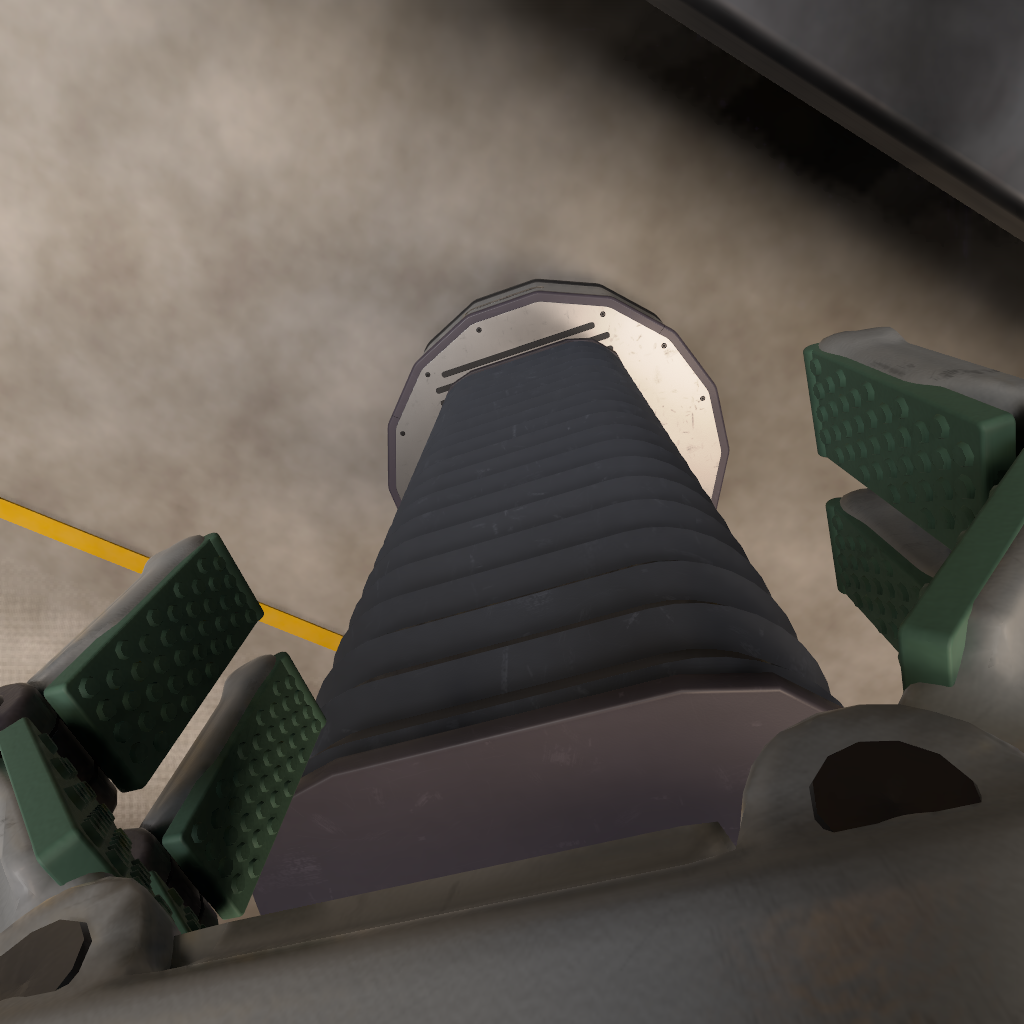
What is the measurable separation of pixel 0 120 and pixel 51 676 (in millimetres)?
1520

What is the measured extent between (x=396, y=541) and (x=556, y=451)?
0.170m

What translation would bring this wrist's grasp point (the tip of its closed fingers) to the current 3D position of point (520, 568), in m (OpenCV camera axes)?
(0.002, 0.027, 0.288)

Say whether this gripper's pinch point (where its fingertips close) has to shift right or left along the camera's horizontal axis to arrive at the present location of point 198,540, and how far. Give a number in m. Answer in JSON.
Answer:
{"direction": "left", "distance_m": 0.063}

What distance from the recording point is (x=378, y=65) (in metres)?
1.098

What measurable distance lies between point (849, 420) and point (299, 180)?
129.8 cm

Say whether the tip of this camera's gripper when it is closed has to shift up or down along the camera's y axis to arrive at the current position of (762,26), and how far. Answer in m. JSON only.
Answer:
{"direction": "up", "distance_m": 0.290}

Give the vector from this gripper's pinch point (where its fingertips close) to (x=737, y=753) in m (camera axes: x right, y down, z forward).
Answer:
(0.094, 0.096, 0.153)

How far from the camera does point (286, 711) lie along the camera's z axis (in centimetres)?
13.3

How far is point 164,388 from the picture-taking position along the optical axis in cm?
134.1

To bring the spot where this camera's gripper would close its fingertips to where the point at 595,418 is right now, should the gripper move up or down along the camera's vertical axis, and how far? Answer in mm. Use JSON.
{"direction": "up", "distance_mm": 102}

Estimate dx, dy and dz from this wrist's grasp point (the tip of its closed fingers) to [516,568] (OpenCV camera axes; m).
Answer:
(-0.001, 0.027, 0.288)

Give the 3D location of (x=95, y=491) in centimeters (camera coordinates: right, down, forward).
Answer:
(-92.6, -4.6, 144.2)

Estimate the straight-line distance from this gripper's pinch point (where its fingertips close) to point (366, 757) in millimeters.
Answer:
207

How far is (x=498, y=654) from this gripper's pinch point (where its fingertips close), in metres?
0.221

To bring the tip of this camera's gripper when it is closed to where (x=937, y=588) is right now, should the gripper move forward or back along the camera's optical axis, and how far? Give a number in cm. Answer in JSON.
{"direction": "back", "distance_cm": 7.9}

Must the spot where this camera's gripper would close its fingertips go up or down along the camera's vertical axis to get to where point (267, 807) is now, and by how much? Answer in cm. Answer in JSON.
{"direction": "down", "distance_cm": 4.4}

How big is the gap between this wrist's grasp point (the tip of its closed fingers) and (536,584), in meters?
0.280

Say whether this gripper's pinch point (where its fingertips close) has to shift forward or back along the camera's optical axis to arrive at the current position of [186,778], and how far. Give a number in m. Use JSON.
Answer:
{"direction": "back", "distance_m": 0.020}

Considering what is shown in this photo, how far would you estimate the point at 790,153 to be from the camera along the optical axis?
114.1cm
